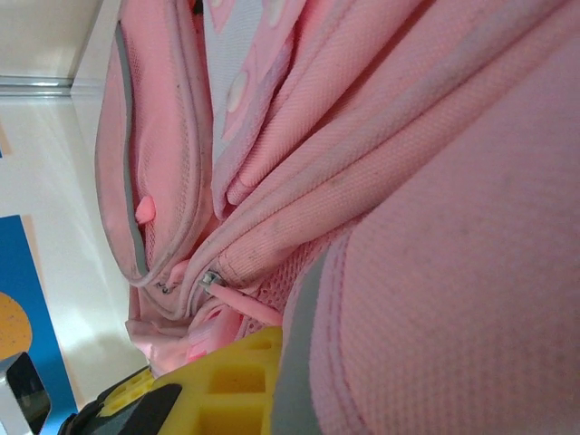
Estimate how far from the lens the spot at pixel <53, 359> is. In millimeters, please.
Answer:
648
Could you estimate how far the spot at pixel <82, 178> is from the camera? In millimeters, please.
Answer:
719
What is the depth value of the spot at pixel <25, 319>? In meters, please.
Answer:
0.632
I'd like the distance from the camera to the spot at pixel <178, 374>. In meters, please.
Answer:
0.067
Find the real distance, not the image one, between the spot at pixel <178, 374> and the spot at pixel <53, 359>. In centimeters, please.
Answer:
74.8
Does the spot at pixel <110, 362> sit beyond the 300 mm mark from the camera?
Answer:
Yes
